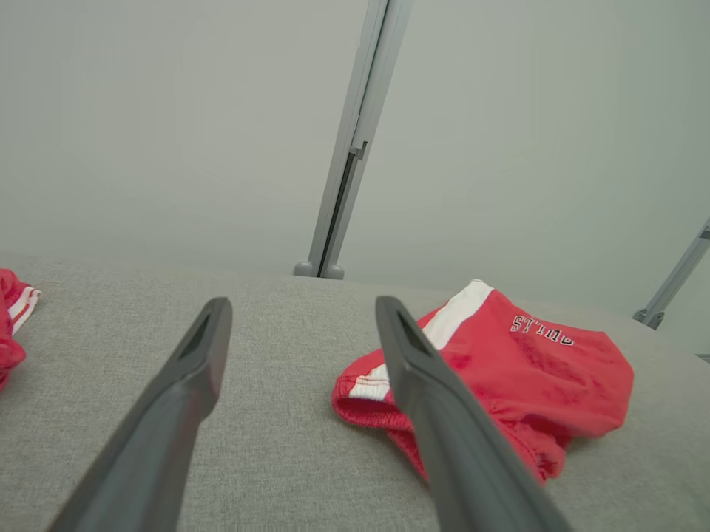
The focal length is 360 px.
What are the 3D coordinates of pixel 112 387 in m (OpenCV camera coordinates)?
(-0.153, 0.077, 0.209)

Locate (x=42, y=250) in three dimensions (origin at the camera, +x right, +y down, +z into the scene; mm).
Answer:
(-568, -31, 591)

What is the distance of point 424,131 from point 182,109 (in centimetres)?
43.5

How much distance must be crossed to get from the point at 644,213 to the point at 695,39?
1.246ft

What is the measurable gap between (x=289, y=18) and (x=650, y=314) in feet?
3.935

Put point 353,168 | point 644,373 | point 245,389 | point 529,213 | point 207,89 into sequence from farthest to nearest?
point 529,213, point 353,168, point 207,89, point 644,373, point 245,389

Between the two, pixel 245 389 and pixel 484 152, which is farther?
pixel 484 152

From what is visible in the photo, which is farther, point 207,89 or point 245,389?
point 207,89

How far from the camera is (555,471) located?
217 millimetres

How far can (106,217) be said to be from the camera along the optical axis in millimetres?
606

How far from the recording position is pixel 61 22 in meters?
0.467

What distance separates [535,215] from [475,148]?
0.789 ft

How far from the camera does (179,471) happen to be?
0.061 metres

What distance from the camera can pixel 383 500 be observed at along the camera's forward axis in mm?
200

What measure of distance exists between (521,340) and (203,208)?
0.557 m

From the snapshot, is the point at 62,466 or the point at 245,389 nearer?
the point at 62,466

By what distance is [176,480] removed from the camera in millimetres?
59

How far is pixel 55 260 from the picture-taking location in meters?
0.327

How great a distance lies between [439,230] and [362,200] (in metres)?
0.195

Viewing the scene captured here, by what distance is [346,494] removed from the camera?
0.196 meters

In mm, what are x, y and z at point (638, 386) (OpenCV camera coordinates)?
(303, 130, 409)

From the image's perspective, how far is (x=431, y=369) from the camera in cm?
8.0

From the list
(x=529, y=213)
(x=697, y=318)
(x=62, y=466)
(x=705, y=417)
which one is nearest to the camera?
(x=62, y=466)
